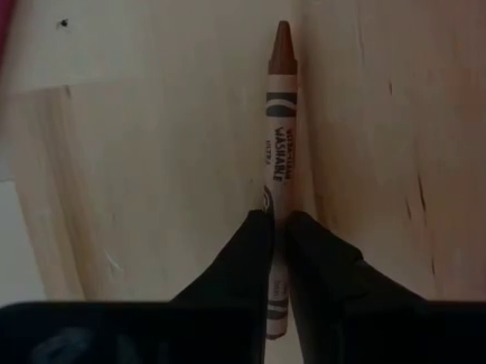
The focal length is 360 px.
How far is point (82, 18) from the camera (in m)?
0.10
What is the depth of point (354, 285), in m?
0.06
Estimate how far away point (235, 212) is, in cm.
11.1
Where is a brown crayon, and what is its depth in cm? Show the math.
Position in the image: (282, 94)
Endpoints: (271, 338), (285, 22)
Apparent size = √((285 - 271)² + (338 - 22)²) = 316 px
Actual size ≈ 9.3 cm
Distance from the camera = focal length · actual size / apparent size = 360 · 9.3 / 316 = 10.6 cm
